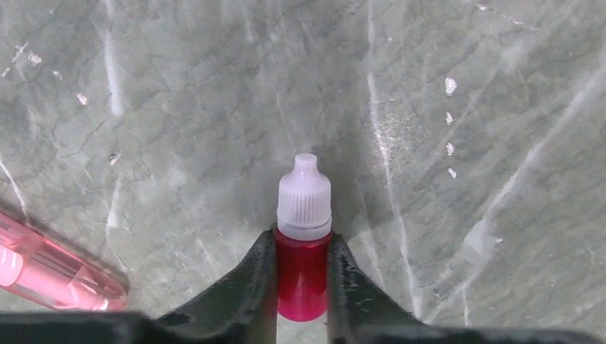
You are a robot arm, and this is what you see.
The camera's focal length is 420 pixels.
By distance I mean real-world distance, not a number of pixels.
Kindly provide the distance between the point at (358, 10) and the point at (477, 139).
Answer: approx. 0.055m
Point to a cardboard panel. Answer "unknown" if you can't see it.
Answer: unknown
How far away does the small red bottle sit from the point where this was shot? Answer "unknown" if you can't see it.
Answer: approx. 0.133m
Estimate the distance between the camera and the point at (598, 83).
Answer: approx. 0.122m
